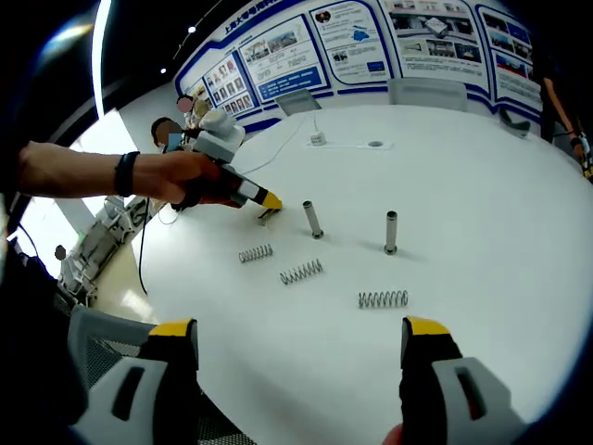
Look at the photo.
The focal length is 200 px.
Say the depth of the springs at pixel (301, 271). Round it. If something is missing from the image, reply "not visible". Approximately 24 cm.
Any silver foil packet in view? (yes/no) No.
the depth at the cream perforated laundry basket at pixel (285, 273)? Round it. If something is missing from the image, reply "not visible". not visible
